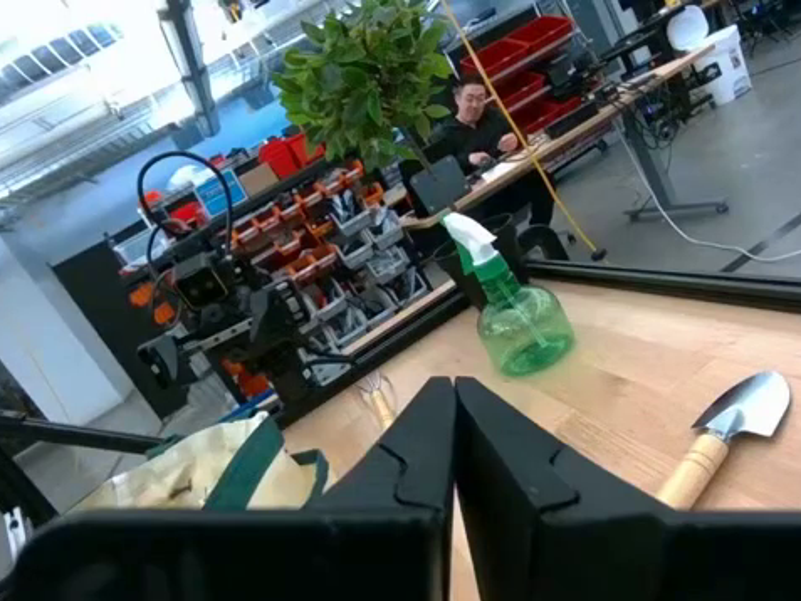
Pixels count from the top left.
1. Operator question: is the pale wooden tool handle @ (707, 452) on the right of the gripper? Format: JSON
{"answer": true}
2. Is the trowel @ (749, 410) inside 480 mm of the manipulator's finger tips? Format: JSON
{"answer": true}
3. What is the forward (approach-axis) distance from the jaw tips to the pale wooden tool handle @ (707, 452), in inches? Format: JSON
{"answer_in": 6.5}
